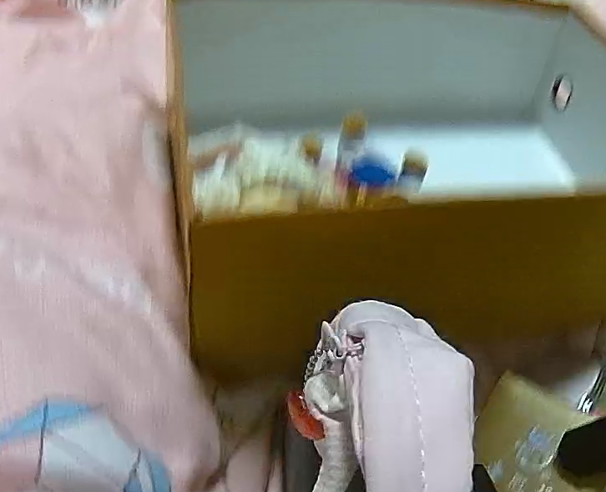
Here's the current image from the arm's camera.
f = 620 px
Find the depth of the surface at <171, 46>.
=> Roughly 0.32 m.
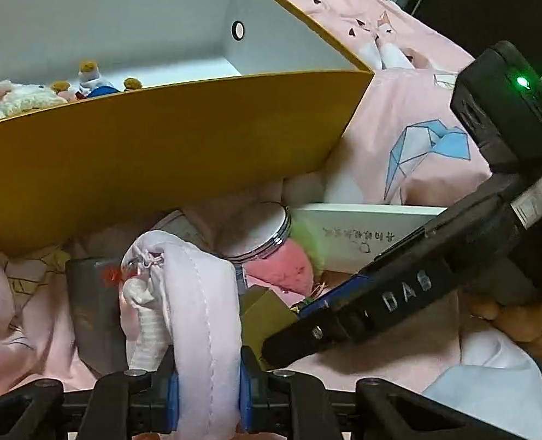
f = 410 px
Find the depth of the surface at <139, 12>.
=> Roughly 0.37 m.
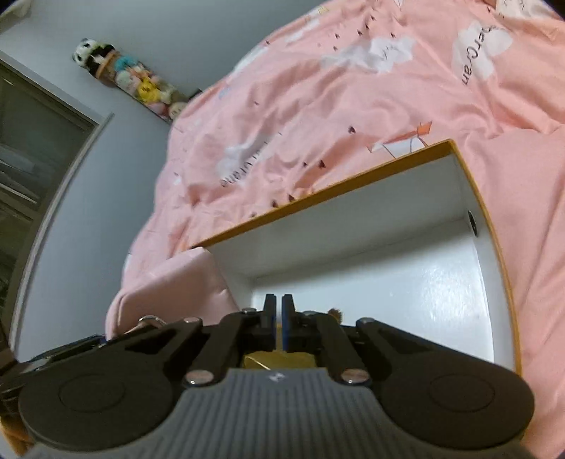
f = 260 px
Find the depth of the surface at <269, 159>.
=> Roughly 0.47 m.
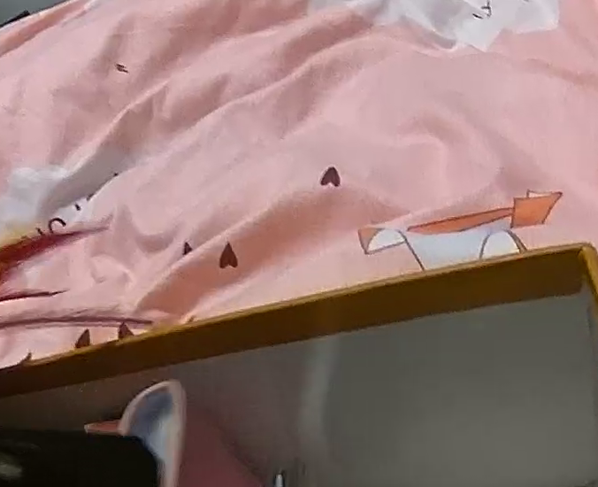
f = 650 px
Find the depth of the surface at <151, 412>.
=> Roughly 0.18 m.
